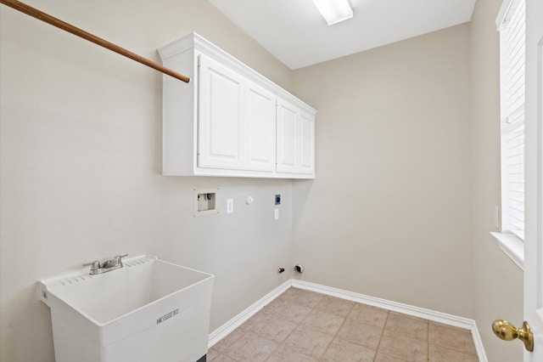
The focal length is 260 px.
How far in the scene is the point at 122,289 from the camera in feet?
4.66

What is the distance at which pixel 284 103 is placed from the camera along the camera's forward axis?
2.52m

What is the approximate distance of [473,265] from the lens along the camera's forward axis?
226 centimetres

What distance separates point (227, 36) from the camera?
231 centimetres

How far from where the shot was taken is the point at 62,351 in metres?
1.13

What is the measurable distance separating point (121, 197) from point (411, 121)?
258 centimetres

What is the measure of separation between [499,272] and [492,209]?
0.40 metres

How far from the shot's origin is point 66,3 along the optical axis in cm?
130

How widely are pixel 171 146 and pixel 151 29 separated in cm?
77

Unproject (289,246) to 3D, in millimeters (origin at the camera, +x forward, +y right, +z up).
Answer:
(3223, 225, -801)

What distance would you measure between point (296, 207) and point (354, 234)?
755mm

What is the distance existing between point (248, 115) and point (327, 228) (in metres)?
1.67

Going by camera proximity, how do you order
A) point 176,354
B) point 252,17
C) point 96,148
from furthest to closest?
point 252,17 → point 96,148 → point 176,354

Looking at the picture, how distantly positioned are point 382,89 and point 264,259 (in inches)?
85.0

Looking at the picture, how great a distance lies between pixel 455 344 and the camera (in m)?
2.09

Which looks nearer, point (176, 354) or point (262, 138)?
point (176, 354)

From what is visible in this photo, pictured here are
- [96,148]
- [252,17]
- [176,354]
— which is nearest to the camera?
[176,354]

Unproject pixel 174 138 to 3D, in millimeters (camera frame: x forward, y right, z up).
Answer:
(1676, -624, 270)

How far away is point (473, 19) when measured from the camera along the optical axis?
86.8 inches

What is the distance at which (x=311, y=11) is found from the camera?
2.21 metres

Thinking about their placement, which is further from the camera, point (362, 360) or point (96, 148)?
point (362, 360)

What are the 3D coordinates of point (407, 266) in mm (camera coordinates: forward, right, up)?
(2598, 1355, -848)

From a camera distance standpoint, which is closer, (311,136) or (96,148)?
(96,148)
